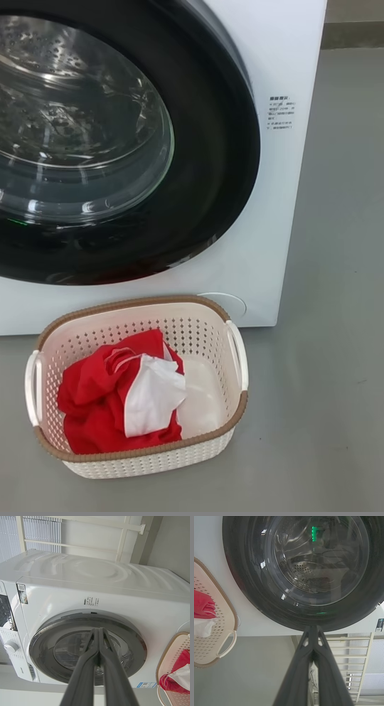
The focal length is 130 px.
What depth does the camera see the point at (195, 545) at? Answer in m.
=> 0.406 m
Where along the depth axis is the point at (346, 608), counting from the camera? Answer in m.
=> 0.389 m
Estimate depth: the point at (347, 529). Answer in m.
=> 0.301 m
Which is farther from the spot the photo was taken from, the point at (223, 565) or the point at (371, 682)?
=> the point at (371, 682)
Checking: how far is the point at (223, 565) from the point at (371, 682)? Answer in m.
=> 2.133 m
How far from the camera would you say the point at (300, 614) is? Answer in m.
=> 0.436 m
What's the depth to the point at (199, 684)? Answer in m.
=> 0.517 m
